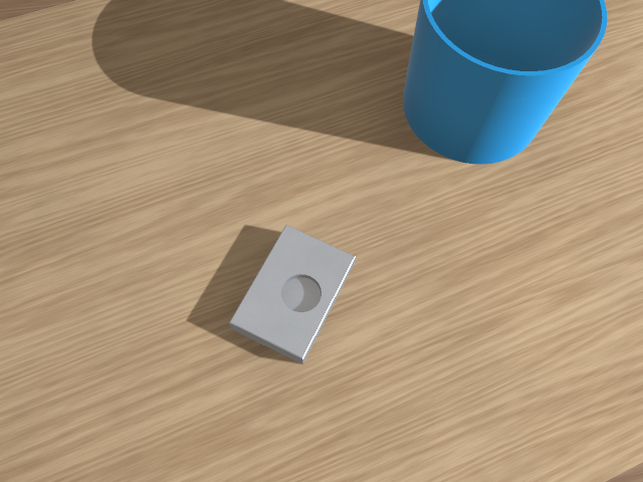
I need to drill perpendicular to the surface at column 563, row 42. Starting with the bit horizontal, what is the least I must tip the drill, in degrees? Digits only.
3
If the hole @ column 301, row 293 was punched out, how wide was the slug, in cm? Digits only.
2
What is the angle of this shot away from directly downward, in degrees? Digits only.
25
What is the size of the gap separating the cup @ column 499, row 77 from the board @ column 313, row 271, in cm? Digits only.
9
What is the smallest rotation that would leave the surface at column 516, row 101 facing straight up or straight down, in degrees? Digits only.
87
